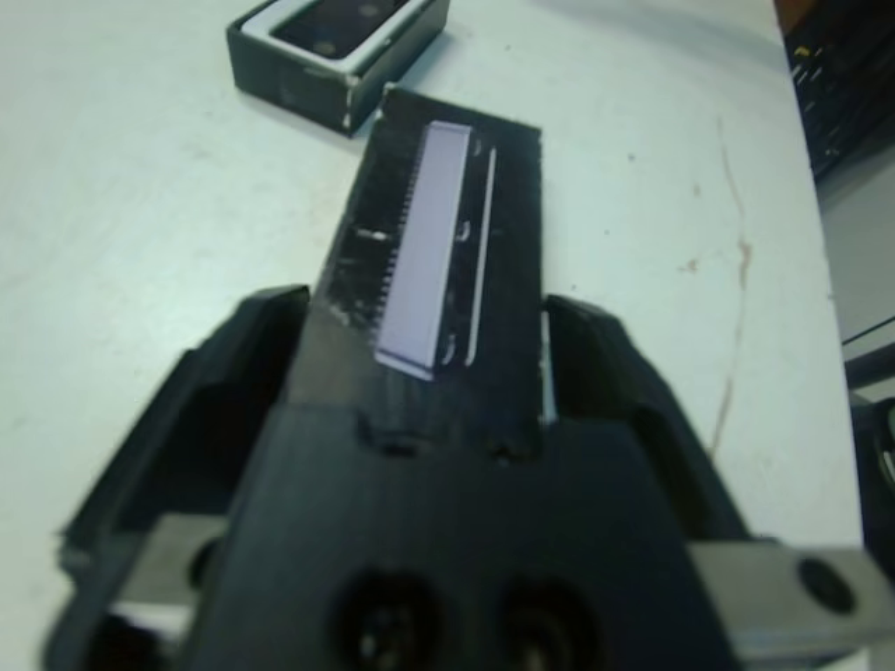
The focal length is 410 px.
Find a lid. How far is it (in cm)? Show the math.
Pixel: (432, 264)
Edges: (334, 246), (540, 303)
Span in the image = √((540 - 334)² + (303 - 246)²) = 214 px
Actual span ≈ 5.4 cm
Depth = focal length · actual span / span in the image = 410 · 5.4 / 214 = 10.3 cm
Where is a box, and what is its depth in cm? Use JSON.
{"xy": [330, 52], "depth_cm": 14.9}
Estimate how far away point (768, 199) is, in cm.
19.7
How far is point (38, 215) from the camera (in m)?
0.12
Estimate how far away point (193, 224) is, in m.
0.13
